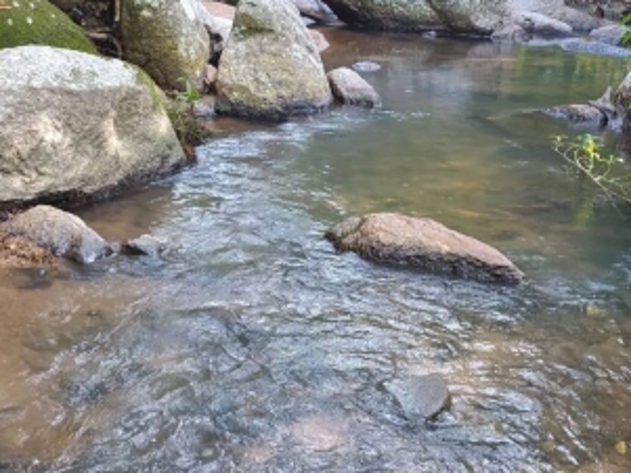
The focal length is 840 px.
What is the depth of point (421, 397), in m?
3.643
